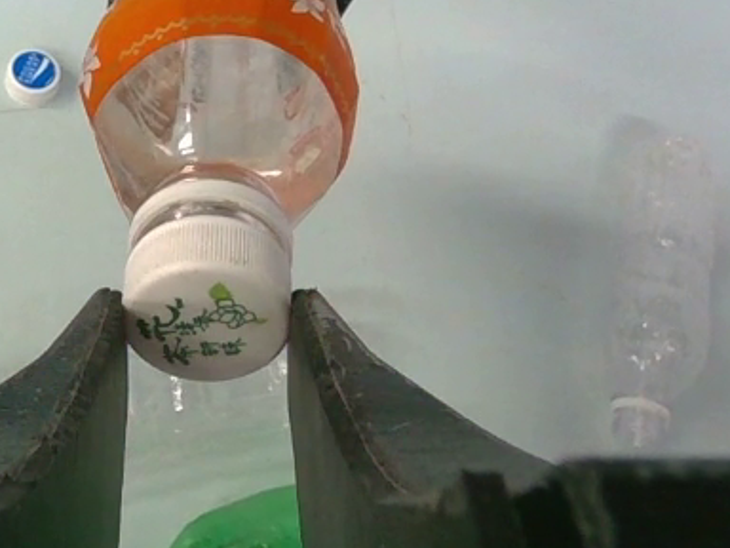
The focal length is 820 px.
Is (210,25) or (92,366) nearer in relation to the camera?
(92,366)

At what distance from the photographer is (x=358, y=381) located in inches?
4.00

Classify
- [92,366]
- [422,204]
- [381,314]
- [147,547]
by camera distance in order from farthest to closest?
[422,204] → [381,314] → [147,547] → [92,366]

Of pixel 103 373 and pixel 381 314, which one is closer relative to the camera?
pixel 103 373

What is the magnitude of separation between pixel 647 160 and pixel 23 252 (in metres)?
0.439

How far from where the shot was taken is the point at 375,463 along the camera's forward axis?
0.255 ft

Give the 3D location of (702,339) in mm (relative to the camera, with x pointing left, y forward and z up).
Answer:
(-197, 537, -37)

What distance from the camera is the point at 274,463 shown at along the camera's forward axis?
0.441 meters

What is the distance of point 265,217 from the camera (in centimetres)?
14.4

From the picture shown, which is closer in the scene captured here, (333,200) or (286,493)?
(286,493)

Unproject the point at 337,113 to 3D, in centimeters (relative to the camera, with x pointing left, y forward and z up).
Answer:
(0.6, 17.3, 3.4)

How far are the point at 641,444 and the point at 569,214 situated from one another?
16.0cm

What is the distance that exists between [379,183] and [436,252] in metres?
0.056

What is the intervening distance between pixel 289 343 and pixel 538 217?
1.501 ft

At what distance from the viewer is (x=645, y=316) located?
53.2cm

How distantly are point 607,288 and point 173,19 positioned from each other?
477 millimetres

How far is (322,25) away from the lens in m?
0.170

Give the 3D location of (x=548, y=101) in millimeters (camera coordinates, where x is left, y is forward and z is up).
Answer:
(-130, 623, 127)

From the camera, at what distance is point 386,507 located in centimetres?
6.7

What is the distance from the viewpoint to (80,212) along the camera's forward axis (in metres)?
0.431

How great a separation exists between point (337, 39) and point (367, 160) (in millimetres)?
359

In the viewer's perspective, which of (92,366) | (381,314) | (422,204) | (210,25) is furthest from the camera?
(422,204)

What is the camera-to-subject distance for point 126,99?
15.8 cm
